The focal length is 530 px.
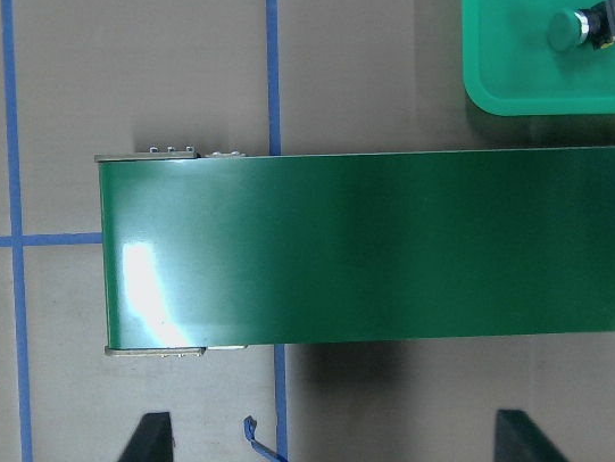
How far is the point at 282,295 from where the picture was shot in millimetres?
421

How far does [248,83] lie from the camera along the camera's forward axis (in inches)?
18.92

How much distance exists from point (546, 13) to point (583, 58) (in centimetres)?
5.4

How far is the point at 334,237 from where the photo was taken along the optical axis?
41.9 centimetres

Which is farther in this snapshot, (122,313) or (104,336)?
(104,336)

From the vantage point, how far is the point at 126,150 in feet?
1.58

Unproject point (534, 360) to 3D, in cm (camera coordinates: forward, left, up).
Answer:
(50.4, -21.6, -12.2)

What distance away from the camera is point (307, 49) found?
1.576ft

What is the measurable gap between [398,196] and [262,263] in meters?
0.12

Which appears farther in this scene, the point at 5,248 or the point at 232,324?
the point at 5,248

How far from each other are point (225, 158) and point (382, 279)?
0.516ft

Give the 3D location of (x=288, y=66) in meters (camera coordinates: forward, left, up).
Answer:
(0.481, 0.018, 0.151)

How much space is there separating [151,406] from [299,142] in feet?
0.93

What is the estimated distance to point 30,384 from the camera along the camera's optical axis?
49.0 cm

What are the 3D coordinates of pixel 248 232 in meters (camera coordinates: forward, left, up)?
(0.417, 0.047, -0.001)

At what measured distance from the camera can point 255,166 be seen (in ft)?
1.36

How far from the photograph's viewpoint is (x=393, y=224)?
0.42m

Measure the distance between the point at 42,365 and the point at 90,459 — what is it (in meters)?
0.10

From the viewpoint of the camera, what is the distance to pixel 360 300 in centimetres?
42.2

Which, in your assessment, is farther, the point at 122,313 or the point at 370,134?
the point at 370,134

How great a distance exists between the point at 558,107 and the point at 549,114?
0.40 inches
